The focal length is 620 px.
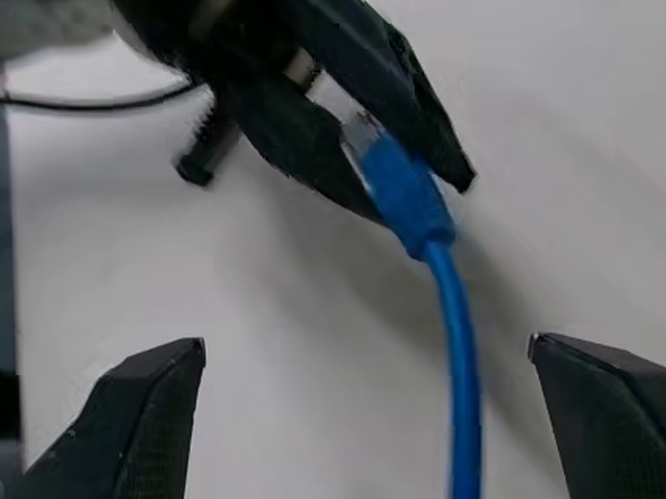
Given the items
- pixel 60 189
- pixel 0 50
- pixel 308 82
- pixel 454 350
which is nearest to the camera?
pixel 454 350

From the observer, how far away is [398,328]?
0.694 feet

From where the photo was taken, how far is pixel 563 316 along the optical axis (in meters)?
0.20

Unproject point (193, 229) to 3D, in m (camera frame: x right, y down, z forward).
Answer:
(-0.059, -0.008, 0.262)

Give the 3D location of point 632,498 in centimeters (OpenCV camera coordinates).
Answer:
(3.5, 2.9, 7.1)

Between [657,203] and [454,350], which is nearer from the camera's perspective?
[454,350]

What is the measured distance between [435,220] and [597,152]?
14.7 cm

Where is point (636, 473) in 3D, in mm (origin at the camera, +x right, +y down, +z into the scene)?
(35, 26, 70)

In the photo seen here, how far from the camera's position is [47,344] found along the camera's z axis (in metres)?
0.24

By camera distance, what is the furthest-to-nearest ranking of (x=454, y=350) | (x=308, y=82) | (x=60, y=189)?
1. (x=60, y=189)
2. (x=308, y=82)
3. (x=454, y=350)

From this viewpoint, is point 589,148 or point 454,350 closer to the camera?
point 454,350

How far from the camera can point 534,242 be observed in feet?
0.73

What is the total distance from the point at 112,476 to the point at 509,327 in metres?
0.16

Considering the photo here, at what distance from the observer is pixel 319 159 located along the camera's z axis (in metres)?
0.15

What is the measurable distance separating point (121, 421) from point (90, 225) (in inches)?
9.05

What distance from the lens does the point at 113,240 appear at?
268mm

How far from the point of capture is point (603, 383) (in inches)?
3.10

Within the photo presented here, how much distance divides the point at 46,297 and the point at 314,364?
12.7 cm

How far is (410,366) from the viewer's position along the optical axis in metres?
0.20

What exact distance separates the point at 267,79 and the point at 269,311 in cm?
9.4

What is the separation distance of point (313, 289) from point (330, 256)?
1.6 centimetres

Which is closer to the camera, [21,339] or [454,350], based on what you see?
[454,350]

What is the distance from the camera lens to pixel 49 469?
0.06m
